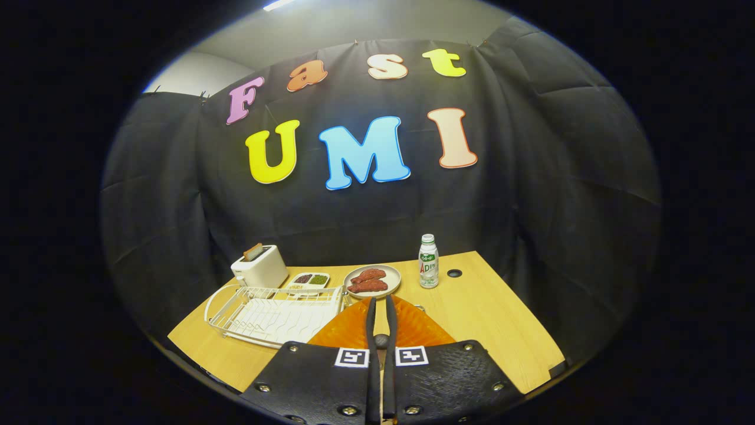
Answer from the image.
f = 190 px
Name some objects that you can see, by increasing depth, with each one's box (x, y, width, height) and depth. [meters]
1. white dish rack: [204, 285, 146, 63]; 0.458 m
2. white bottle: [418, 234, 21, 55]; 0.549 m
3. brown sausage: [348, 279, 40, 14]; 0.612 m
4. white toaster: [231, 245, 58, 43]; 0.622 m
5. round plate: [344, 264, 57, 35]; 0.656 m
6. brown sausage: [351, 268, 35, 16]; 0.680 m
7. blue letter M: [319, 116, 92, 74]; 0.719 m
8. yellow letter U: [245, 120, 55, 64]; 0.759 m

